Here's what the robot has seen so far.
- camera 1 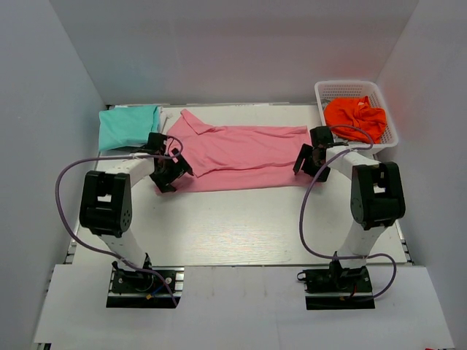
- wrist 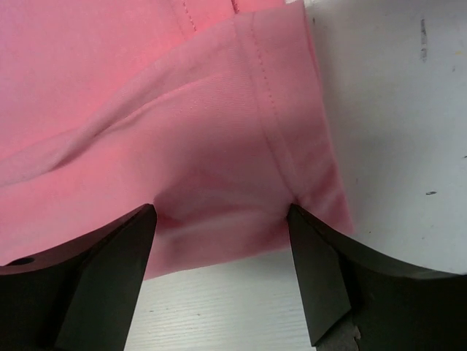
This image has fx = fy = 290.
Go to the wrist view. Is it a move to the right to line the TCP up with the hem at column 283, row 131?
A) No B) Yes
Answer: B
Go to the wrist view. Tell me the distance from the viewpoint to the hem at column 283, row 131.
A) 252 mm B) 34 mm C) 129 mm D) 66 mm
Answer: C
